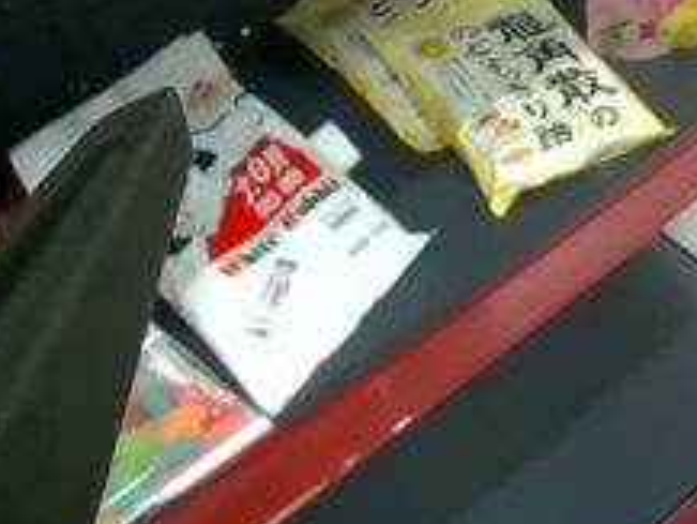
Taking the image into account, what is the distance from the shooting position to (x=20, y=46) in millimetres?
653

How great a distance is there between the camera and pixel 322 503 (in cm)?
89.0

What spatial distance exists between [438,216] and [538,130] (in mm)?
78

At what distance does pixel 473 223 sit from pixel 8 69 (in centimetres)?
29.3

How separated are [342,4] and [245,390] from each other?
300mm

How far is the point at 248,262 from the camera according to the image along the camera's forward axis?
563mm

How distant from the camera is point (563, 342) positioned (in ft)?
3.102

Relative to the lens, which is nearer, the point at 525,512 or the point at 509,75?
the point at 509,75

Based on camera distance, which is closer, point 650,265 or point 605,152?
point 605,152

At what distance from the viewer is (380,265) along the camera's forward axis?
1.878 feet

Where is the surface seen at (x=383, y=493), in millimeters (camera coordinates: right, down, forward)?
(32, 190, 889)

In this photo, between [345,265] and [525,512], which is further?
[525,512]

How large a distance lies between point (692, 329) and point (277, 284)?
514mm

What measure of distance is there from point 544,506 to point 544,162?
374mm

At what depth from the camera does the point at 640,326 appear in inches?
37.13

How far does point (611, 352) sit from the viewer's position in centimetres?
93.2

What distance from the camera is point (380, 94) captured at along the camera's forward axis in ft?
2.169

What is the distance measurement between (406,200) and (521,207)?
0.222 ft

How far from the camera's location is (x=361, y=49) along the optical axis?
0.683 m

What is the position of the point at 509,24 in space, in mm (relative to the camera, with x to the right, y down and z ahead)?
(104, -154, 670)

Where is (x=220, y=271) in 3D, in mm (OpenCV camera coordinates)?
(-64, 5, 559)
